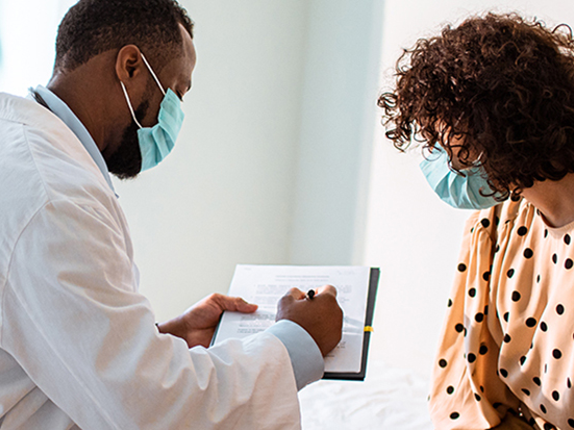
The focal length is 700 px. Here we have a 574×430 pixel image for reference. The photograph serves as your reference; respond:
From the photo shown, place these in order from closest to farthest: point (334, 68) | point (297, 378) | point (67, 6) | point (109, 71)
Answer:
point (297, 378) < point (109, 71) < point (67, 6) < point (334, 68)

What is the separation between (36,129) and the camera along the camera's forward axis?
3.46ft

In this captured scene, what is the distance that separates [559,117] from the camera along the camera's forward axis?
3.80ft

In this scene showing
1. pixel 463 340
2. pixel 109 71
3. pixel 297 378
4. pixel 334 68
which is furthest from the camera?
pixel 334 68

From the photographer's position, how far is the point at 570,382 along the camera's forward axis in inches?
46.7

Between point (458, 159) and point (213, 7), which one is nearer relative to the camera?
point (458, 159)

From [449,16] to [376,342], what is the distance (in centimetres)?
123

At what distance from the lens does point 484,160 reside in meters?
1.23

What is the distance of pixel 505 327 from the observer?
136cm

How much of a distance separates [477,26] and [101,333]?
0.82 meters

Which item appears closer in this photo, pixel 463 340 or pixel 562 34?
pixel 562 34

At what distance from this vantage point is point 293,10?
2.96m

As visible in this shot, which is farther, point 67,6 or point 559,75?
point 67,6

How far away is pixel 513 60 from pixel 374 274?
468 millimetres

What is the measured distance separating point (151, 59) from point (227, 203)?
161 centimetres

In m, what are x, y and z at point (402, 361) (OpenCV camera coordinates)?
(0.42, 0.54, 2.53)

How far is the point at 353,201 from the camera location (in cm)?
275

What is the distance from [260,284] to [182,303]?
4.70ft

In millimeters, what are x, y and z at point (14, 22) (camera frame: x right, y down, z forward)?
(-976, -692, 2580)

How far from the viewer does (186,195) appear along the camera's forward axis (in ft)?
9.11

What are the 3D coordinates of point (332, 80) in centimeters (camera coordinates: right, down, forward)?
(19, -55, 284)

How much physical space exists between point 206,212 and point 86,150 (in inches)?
65.9

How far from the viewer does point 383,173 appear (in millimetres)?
2582
